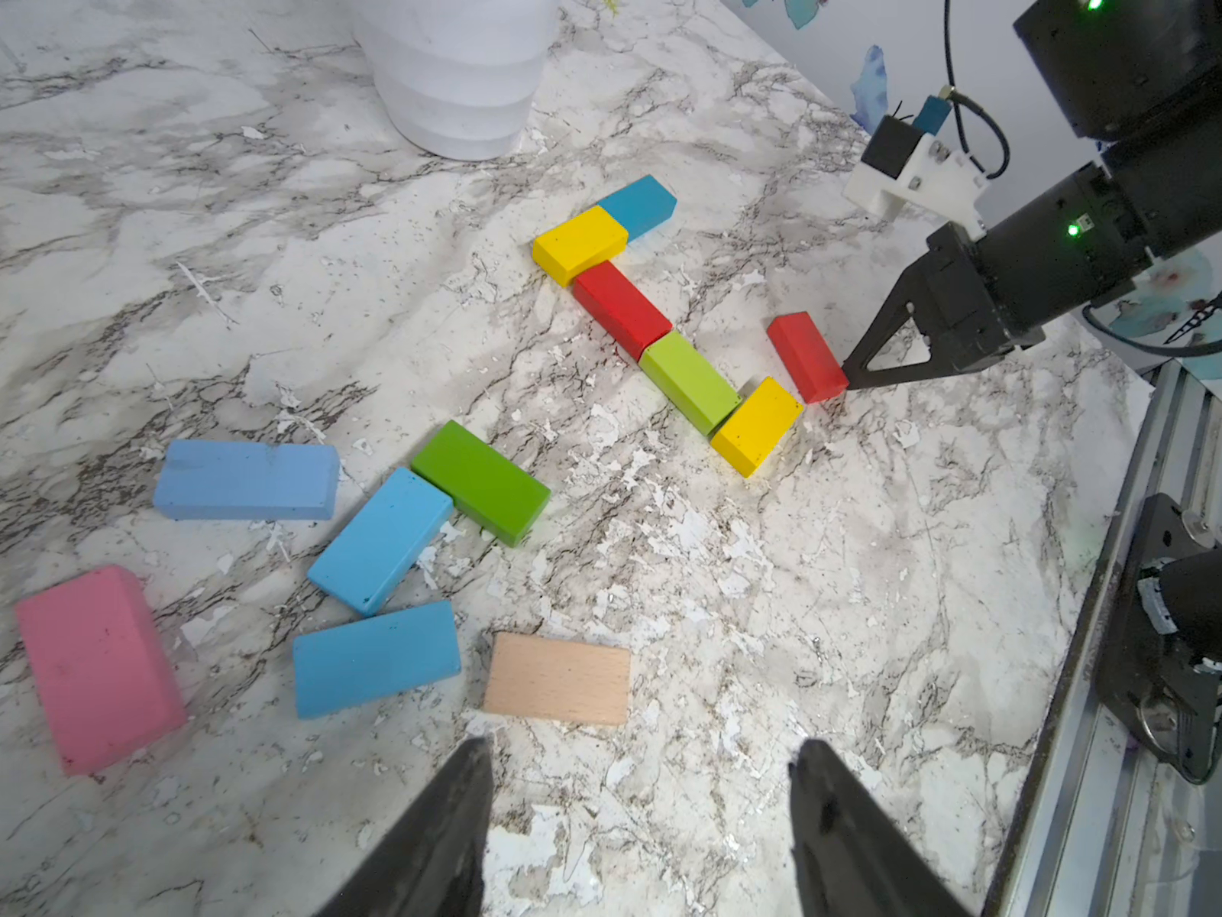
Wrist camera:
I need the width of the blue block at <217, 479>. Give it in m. 0.031 m
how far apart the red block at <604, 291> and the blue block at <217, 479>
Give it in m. 0.215 m
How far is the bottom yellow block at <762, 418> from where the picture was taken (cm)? 31.2 cm
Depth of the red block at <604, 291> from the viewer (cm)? 31.9 cm
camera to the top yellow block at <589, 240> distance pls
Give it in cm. 33.4 cm
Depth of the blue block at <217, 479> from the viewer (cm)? 21.1 cm
